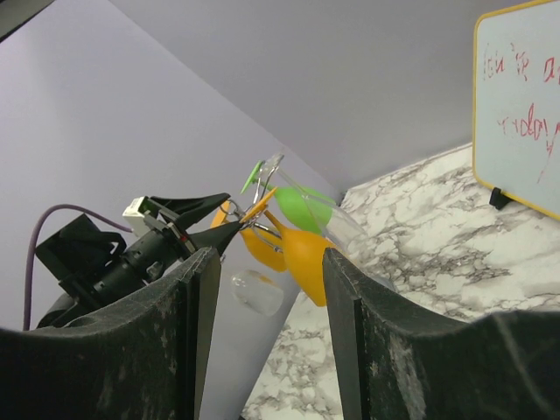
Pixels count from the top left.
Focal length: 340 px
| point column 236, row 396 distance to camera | 86.0 centimeters. |
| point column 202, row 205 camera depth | 47.1 centimeters. |
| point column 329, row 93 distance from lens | 82.4 centimeters. |
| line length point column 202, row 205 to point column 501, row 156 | 48.3 centimeters. |
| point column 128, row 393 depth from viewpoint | 6.5 centimeters. |
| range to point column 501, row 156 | 55.5 centimeters. |
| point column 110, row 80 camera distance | 85.2 centimeters. |
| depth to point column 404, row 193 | 84.1 centimeters. |
